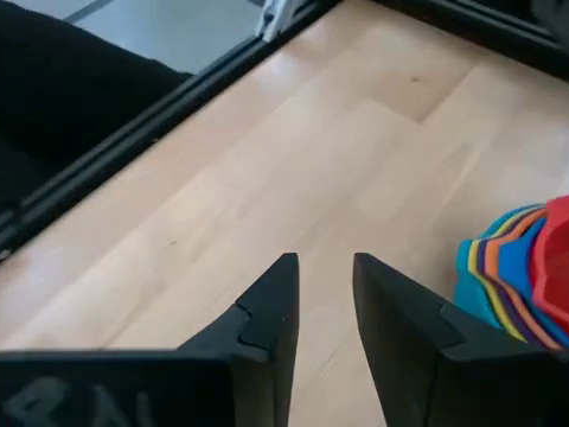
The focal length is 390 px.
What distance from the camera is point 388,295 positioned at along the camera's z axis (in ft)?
0.267

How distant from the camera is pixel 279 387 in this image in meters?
0.073

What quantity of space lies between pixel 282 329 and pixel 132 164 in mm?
237

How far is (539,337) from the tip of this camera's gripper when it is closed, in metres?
0.089

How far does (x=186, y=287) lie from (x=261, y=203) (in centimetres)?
7.0

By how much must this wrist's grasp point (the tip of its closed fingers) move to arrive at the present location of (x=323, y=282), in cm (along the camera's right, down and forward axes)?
(1.0, 2.1, 10.9)

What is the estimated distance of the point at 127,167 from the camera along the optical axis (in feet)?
0.891

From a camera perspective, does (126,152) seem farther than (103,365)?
Yes

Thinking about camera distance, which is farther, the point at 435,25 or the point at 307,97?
the point at 435,25

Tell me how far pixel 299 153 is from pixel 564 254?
16.5cm

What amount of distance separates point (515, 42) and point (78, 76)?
1.555 ft

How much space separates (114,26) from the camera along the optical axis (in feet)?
5.578

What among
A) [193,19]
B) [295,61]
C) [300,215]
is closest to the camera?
[300,215]

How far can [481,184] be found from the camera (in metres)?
0.245

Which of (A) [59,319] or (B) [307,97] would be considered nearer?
(A) [59,319]

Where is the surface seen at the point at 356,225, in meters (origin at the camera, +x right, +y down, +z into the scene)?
(0.044, 0.008, 0.235)

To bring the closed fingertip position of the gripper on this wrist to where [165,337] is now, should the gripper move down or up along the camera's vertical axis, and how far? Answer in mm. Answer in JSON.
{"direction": "down", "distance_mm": 49}

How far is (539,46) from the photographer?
0.285 m

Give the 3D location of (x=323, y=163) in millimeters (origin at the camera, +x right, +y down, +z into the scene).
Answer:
(27, -35, 262)

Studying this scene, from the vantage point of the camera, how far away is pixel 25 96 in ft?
1.525

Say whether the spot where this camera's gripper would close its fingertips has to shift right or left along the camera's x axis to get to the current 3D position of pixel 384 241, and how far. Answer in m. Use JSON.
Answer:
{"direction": "right", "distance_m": 0.048}

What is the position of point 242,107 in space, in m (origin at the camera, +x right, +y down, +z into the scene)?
(-0.032, -0.082, 0.296)

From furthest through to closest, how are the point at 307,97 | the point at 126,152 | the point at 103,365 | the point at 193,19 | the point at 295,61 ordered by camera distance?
1. the point at 193,19
2. the point at 295,61
3. the point at 307,97
4. the point at 126,152
5. the point at 103,365

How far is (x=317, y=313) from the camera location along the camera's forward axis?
0.209 meters

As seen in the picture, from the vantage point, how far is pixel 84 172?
26.5 centimetres

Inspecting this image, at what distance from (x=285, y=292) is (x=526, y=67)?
0.319 m

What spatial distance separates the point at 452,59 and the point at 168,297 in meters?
0.282
